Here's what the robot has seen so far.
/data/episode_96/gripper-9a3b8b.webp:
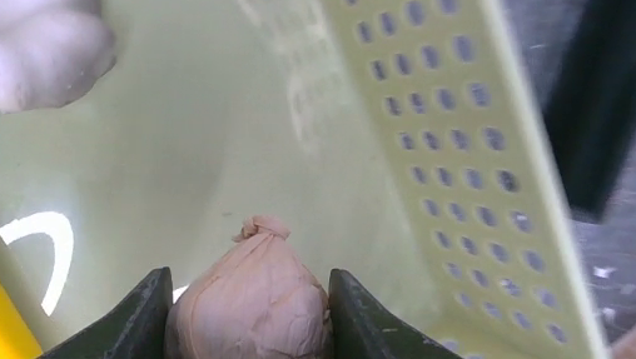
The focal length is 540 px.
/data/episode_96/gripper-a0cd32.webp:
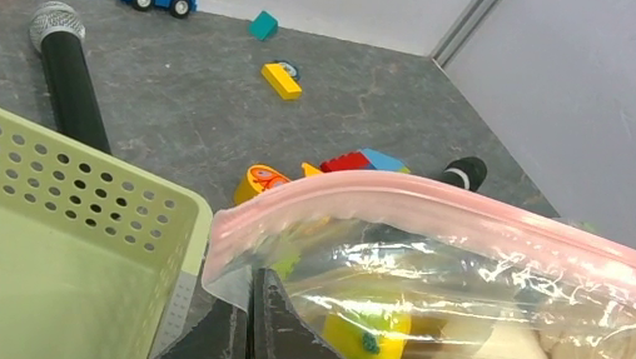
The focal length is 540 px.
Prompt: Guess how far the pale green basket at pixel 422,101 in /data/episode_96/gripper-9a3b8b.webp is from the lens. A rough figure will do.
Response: 0.20 metres.

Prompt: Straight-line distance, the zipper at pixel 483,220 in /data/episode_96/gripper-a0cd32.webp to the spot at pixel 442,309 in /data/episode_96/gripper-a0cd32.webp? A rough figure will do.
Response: 0.03 metres.

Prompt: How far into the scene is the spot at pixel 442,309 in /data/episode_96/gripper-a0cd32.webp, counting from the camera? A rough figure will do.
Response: 0.17 metres.

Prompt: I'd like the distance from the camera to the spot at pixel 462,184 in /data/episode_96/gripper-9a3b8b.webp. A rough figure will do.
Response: 0.20 metres.

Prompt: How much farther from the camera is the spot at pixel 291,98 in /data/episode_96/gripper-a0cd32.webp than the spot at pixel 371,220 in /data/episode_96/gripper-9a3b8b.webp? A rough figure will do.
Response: 0.42 metres.

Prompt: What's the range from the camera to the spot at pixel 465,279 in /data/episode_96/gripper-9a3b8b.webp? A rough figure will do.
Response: 0.23 metres.

